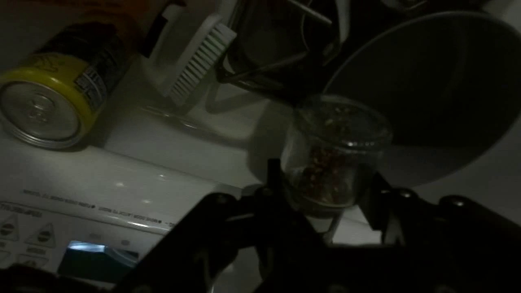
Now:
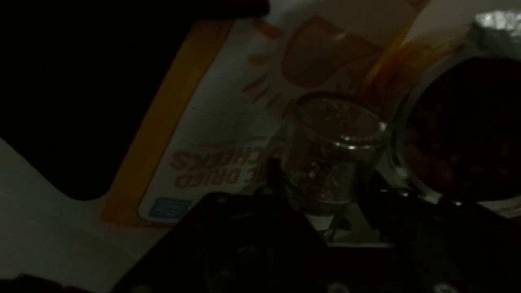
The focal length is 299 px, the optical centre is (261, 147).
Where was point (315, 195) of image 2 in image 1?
moved
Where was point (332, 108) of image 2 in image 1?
moved
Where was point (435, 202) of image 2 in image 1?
on the gripper
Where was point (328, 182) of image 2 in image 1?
moved
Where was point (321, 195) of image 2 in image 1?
moved
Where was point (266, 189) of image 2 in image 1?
on the gripper
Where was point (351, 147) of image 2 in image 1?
moved
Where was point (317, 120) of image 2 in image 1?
moved
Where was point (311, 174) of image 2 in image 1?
moved
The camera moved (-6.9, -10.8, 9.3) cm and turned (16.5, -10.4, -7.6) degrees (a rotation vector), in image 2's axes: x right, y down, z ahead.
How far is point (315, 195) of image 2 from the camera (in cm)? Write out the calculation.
Same point in image 1: it moved, so can't triangulate
Depth by eye ~ 14.4 cm
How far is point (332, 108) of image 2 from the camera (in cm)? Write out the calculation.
Same point in image 1: it moved, so can't triangulate
Depth by eye ~ 14.5 cm
